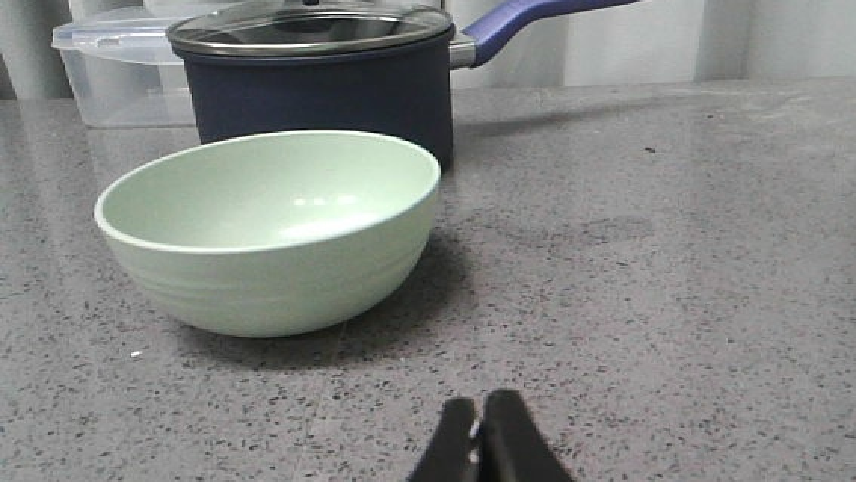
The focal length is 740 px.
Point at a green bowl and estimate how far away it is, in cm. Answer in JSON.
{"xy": [272, 228], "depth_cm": 36.0}
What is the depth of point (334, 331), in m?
0.304
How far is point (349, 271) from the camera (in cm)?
26.5
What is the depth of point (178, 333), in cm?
30.9
